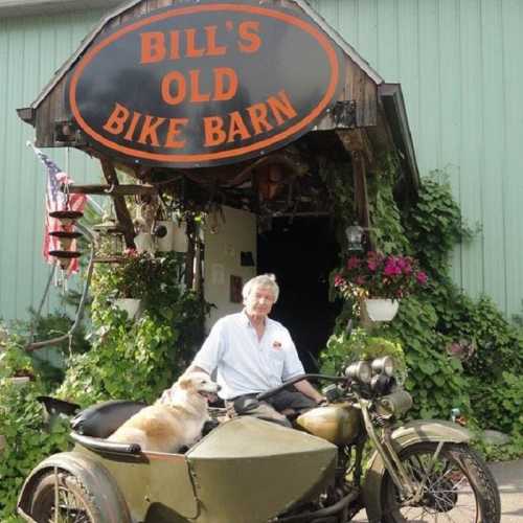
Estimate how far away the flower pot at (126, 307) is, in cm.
685.9
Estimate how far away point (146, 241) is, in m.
7.219
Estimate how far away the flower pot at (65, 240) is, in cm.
683.6
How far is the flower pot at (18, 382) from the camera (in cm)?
537.1
